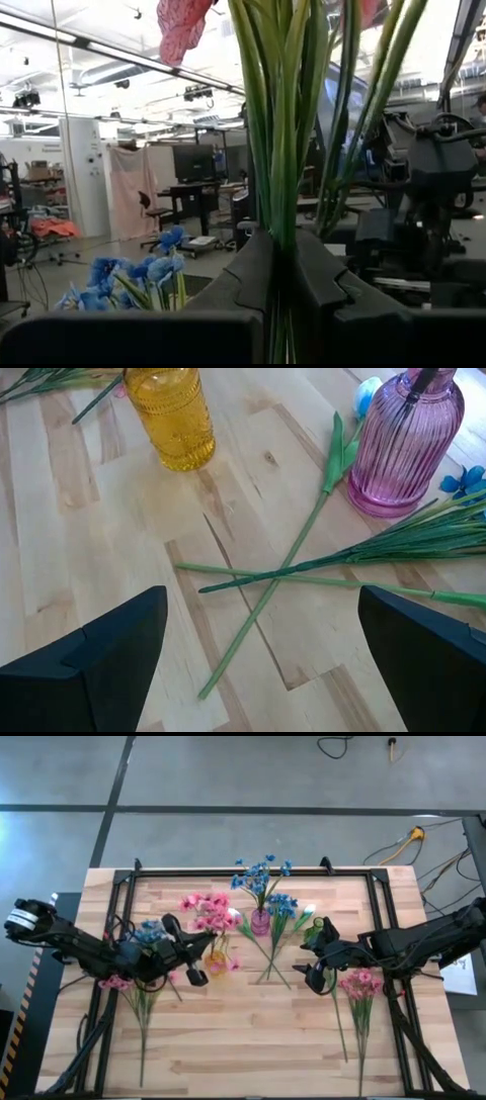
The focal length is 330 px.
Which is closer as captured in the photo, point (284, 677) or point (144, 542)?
point (284, 677)

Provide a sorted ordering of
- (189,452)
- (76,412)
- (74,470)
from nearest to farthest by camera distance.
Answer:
(189,452) < (74,470) < (76,412)

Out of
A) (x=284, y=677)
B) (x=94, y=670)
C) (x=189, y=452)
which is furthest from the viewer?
(x=189, y=452)

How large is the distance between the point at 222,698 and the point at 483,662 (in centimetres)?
19.7

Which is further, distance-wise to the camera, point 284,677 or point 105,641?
point 284,677

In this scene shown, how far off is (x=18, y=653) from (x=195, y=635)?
0.480 feet

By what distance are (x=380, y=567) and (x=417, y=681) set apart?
0.636 feet

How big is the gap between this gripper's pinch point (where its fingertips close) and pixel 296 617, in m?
0.149

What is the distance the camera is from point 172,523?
0.305 meters

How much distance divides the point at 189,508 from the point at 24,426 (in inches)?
10.35

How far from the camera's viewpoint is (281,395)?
0.374 meters

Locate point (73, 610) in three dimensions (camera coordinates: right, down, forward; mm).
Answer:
(-143, 51, 275)

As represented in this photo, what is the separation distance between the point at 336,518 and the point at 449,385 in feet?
0.402

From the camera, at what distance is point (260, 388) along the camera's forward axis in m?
0.384

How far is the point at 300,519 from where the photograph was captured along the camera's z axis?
0.292m

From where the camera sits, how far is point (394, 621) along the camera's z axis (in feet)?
0.285

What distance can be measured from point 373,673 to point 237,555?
136 millimetres

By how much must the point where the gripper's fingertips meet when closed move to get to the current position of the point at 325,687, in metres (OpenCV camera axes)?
(0.047, 0.076, 0.116)

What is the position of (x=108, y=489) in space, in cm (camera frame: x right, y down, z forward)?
(-13.9, -6.2, 33.5)

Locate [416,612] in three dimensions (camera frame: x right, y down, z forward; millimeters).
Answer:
(44, 16, 83)

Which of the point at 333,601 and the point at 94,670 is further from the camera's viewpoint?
the point at 333,601

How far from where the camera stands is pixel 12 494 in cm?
34.7

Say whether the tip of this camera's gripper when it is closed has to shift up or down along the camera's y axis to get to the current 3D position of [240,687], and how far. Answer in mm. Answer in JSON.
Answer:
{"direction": "down", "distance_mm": 79}

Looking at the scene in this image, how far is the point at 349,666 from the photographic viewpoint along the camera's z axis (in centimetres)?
23.0

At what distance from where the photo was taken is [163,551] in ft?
0.959

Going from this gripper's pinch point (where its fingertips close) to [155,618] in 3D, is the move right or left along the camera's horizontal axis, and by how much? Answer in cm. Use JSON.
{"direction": "left", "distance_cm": 3.4}

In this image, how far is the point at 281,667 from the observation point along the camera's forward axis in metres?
0.235
